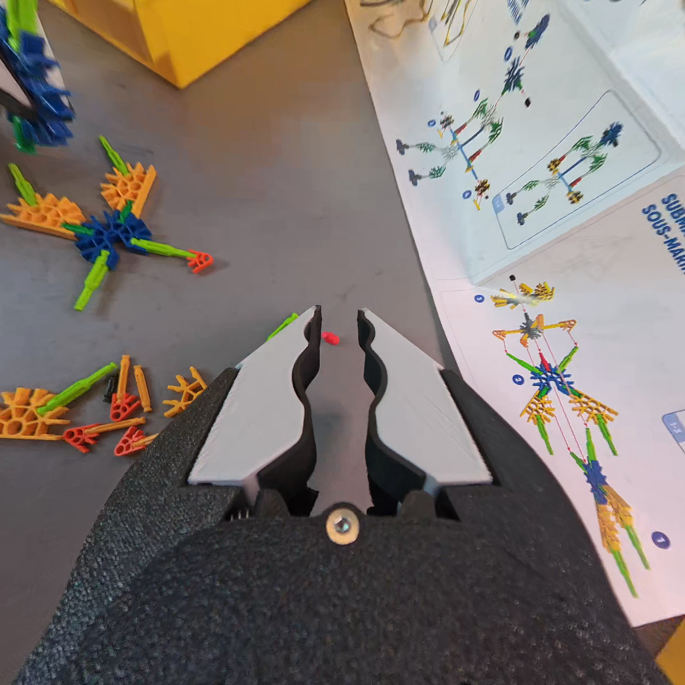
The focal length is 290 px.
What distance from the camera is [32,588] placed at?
125 mm

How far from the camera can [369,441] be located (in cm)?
7.4

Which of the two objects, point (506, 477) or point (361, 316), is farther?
point (361, 316)

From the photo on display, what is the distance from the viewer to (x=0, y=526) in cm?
12.9

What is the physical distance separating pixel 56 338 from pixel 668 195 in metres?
0.315

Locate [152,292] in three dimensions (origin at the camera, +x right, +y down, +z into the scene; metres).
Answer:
(-0.113, -0.030, 0.170)

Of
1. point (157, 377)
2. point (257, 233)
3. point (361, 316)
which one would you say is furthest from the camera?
point (257, 233)

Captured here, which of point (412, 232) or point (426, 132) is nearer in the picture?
point (412, 232)

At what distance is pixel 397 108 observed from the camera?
0.247 metres

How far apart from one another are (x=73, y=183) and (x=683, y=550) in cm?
38.3

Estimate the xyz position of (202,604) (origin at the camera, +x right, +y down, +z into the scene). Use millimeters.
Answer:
(-21, 39, 43)

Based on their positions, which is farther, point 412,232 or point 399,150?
point 399,150

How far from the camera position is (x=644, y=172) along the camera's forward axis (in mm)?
138

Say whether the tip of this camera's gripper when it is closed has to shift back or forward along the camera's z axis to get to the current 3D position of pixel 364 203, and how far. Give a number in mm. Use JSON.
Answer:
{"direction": "forward", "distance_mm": 63}

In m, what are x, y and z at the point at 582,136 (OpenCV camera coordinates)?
(0.132, -0.114, 0.158)

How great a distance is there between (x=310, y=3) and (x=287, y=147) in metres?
0.178

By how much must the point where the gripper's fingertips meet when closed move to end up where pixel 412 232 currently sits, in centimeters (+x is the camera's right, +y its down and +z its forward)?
(5.2, -6.8, 6.1)

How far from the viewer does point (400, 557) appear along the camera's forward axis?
0.157ft

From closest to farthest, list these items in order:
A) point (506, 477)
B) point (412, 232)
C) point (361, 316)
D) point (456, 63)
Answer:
point (506, 477)
point (361, 316)
point (412, 232)
point (456, 63)

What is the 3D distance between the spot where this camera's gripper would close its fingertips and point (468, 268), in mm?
116

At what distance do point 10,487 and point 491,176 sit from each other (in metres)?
0.329

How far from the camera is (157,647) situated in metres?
0.039

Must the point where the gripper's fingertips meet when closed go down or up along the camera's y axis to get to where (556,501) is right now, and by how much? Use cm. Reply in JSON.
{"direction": "down", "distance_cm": 4.7}

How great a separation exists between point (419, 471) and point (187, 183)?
0.738 ft

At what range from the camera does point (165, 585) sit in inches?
1.76

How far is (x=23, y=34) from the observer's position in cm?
9.4

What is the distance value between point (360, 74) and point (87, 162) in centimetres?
22.8
